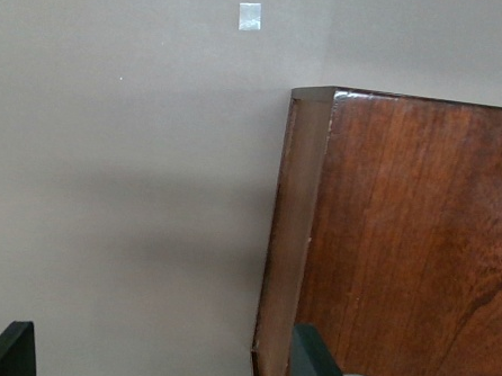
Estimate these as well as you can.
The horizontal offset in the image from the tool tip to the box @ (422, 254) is 18 cm to the right.
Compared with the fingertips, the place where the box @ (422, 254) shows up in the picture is higher.
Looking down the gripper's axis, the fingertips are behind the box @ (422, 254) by 15 cm.
